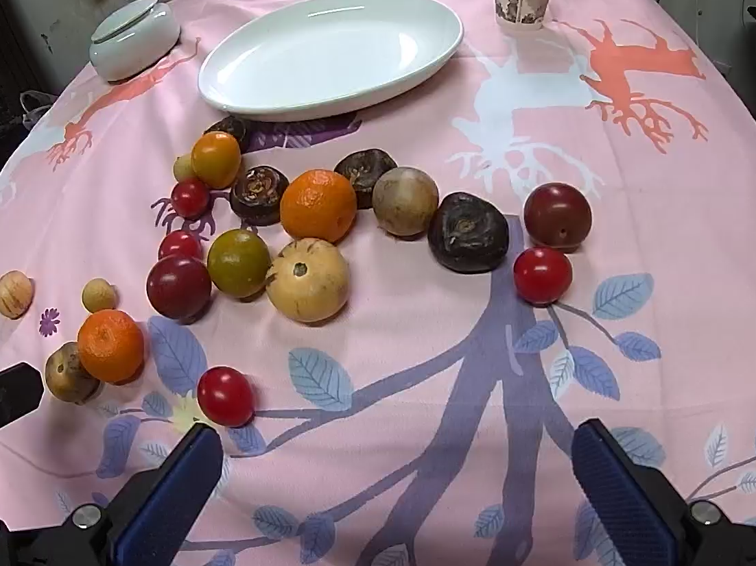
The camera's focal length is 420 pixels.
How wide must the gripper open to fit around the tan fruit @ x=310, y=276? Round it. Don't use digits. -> Four centimetres
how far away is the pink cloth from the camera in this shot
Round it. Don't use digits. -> Nineteen centimetres
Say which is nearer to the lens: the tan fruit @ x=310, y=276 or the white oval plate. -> The tan fruit
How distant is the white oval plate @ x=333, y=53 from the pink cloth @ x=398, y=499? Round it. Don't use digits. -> Forty centimetres
